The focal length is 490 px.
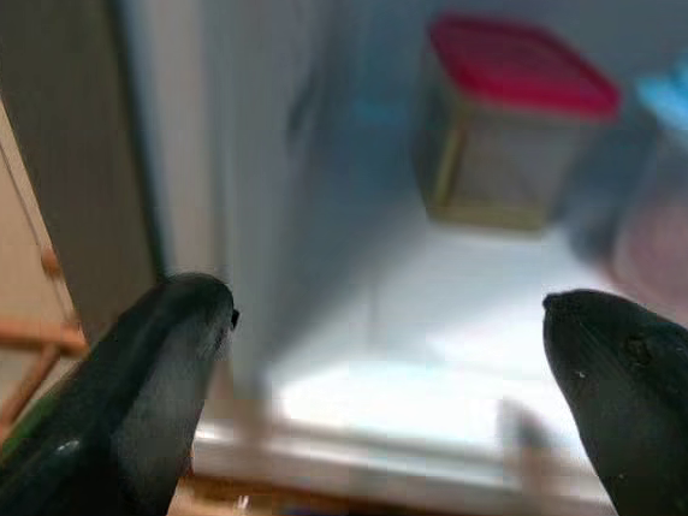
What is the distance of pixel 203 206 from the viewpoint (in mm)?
104

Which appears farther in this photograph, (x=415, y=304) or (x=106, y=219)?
(x=415, y=304)

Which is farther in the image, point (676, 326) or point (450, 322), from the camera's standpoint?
point (450, 322)

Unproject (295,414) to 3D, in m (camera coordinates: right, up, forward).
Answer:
(-0.014, -0.044, 0.138)

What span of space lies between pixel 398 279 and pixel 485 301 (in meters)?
0.034

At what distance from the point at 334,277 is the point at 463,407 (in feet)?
0.211

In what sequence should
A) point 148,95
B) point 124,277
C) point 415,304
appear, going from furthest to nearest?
point 415,304 > point 124,277 > point 148,95

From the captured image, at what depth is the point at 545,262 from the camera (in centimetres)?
20.8

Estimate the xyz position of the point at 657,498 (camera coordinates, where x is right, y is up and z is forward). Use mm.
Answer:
(44, -34, 67)

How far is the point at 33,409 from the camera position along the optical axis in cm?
6.1

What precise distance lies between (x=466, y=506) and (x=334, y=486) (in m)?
0.037

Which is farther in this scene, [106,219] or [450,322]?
[450,322]

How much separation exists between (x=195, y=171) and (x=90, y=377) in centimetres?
4.8

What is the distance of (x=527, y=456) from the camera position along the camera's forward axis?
13.8 cm

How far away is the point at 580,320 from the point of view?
0.279 feet

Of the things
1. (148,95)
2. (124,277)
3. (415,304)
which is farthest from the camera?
(415,304)

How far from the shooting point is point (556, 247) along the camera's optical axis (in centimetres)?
21.4

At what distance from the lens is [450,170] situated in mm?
191

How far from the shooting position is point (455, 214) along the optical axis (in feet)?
0.642

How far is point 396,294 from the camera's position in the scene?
0.180m

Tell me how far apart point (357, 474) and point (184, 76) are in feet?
0.355

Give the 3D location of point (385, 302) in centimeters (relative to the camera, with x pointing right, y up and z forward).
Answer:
(1.5, -1.6, 17.5)
